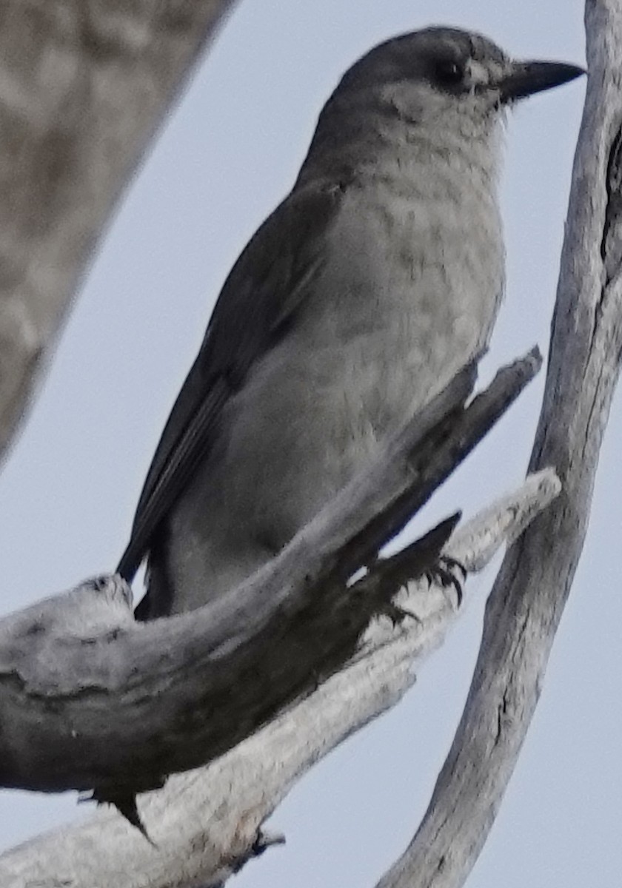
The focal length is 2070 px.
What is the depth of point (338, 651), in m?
0.298
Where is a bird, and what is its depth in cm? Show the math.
Pixel: (339, 311)
Endpoints: (152, 617), (495, 44)
Apparent size = sqrt((495 - 152)^2 + (617 - 44)^2) = 668 px
True size: about 15.5 cm
Distance from the camera = focal length * true size / apparent size = 2070 * 15.5 / 668 = 48.0 cm
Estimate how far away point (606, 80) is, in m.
0.402
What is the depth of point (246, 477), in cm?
47.6
